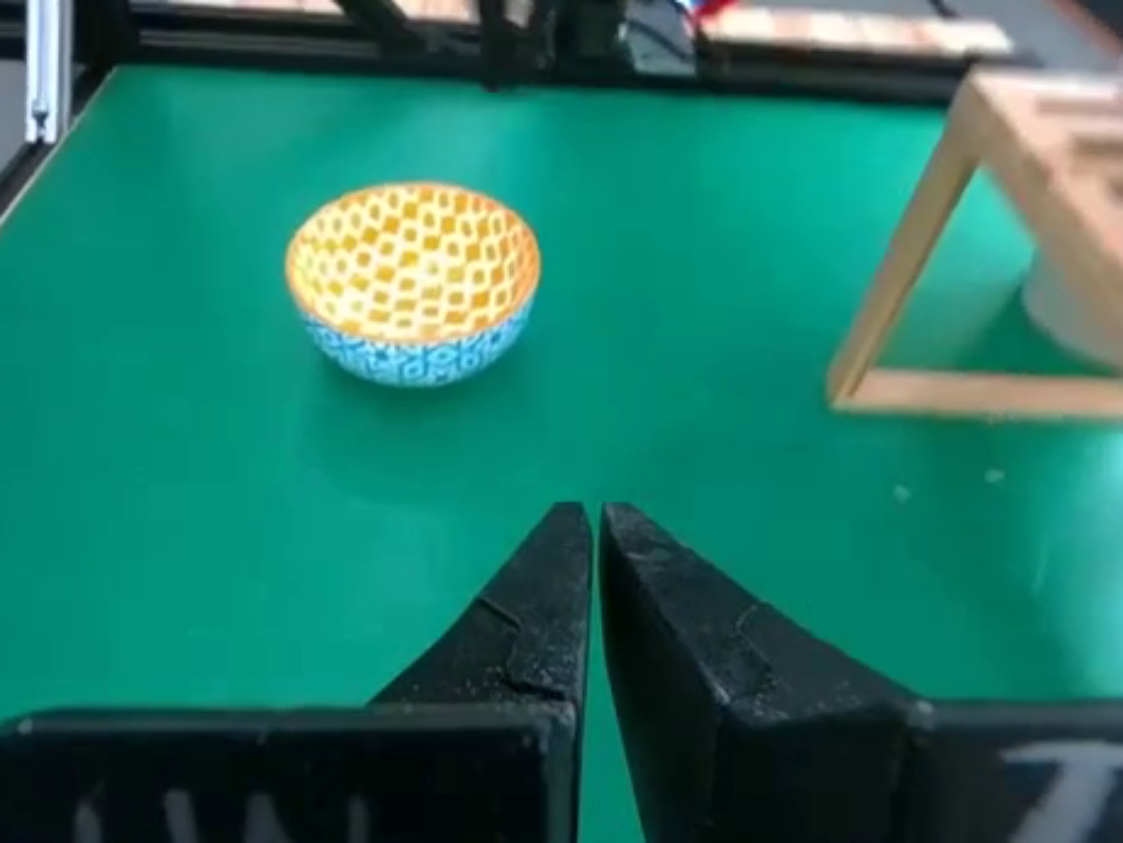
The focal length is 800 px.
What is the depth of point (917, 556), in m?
0.349
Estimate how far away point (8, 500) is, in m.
0.337
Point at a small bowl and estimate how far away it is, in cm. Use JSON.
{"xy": [410, 264], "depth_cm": 42.8}
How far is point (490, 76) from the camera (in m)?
0.626
